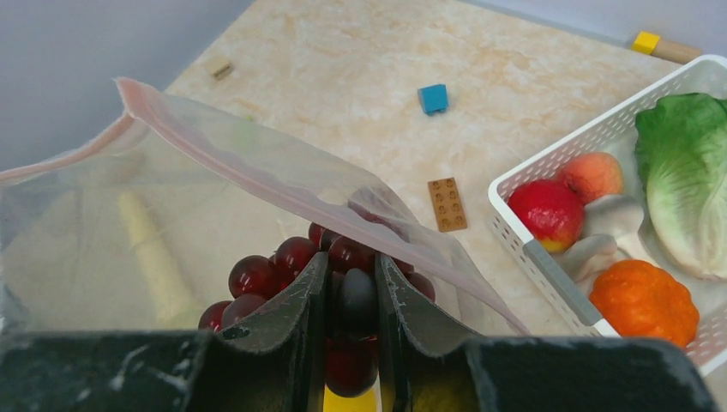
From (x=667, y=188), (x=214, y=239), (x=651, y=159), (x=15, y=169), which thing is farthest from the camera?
(x=15, y=169)

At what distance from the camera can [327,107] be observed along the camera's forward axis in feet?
1.723

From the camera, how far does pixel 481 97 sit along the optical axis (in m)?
0.498

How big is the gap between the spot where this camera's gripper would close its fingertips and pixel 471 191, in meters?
0.323

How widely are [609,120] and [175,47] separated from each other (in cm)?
65.5

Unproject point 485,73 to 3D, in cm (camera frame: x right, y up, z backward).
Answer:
(17.0, 18.8, -51.5)

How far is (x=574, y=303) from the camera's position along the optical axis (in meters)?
0.295

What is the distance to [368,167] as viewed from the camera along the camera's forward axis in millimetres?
474

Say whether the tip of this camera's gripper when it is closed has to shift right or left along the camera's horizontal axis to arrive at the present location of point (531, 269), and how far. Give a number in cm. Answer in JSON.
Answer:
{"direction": "right", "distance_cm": 17.2}

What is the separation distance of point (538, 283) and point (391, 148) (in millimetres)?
235

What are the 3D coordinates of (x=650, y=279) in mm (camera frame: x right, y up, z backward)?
(244, -60, -312)

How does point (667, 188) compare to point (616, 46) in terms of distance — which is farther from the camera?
point (616, 46)

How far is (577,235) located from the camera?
34.7cm

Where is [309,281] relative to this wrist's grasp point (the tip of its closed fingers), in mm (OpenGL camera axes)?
(-12, -1, 41)

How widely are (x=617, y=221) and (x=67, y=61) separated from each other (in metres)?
0.713

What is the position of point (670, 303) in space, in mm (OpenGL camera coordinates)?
(255, -79, -305)

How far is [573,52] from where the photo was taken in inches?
20.12

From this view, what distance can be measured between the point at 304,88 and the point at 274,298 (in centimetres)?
49.7

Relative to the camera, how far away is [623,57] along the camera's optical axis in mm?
496

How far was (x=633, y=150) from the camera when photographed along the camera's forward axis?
1.420 ft

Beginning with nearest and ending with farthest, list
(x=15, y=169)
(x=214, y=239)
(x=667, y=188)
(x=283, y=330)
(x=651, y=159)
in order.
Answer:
(x=283, y=330)
(x=667, y=188)
(x=651, y=159)
(x=214, y=239)
(x=15, y=169)

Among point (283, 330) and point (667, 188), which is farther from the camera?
point (667, 188)

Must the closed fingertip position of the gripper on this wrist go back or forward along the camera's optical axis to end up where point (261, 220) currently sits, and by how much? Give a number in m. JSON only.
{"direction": "forward", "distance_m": 0.300}

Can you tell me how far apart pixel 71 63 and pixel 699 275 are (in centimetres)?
78.3

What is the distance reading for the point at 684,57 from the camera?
484 millimetres

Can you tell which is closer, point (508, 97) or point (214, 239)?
point (214, 239)

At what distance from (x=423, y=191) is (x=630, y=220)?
211 mm
